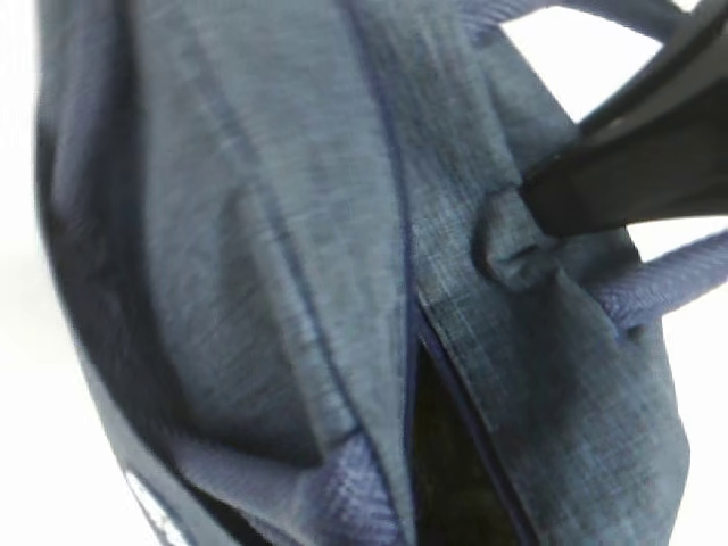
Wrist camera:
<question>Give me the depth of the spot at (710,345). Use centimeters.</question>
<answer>~40.5 centimeters</answer>
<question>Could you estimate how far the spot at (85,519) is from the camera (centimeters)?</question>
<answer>~27.0 centimeters</answer>
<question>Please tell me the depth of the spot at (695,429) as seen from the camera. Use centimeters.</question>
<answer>~38.7 centimeters</answer>
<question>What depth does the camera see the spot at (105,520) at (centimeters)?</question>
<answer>~27.3 centimeters</answer>
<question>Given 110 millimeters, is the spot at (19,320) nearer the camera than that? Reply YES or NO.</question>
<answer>NO</answer>
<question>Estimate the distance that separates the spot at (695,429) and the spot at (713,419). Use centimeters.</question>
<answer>~1.8 centimeters</answer>
